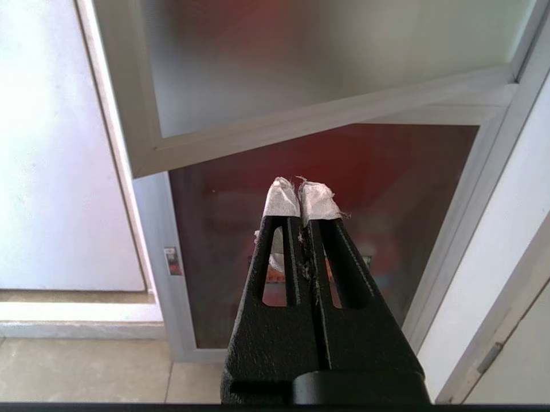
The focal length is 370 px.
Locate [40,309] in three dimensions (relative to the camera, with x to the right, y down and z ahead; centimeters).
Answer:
(-76.1, 33.8, 116.8)

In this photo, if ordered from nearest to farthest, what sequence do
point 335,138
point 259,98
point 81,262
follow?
point 259,98, point 335,138, point 81,262

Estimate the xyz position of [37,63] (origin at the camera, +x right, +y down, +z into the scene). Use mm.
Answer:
(-490, -295, 742)

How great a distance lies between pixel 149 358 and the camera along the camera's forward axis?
1.174 metres

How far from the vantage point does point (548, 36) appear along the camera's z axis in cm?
52.8

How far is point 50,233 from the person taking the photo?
101.8 centimetres

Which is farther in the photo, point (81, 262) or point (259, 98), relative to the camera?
point (81, 262)

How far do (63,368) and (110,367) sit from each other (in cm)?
14.9

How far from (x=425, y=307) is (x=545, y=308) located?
30.1cm

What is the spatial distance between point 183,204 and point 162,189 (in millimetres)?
49

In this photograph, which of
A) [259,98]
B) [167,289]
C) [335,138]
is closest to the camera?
[259,98]

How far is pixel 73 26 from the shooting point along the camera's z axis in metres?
0.701

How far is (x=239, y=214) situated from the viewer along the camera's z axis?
705mm

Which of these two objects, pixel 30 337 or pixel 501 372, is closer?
pixel 501 372

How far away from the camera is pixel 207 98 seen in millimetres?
335

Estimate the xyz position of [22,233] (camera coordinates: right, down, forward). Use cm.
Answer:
(-71.5, 7.9, 101.8)

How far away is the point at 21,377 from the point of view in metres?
1.116

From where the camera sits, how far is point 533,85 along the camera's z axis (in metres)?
0.572

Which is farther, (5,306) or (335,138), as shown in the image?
(5,306)

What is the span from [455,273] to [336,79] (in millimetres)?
620

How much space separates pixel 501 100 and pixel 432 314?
1.842 feet

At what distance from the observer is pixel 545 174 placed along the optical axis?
1.891ft

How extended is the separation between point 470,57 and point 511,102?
0.149 m
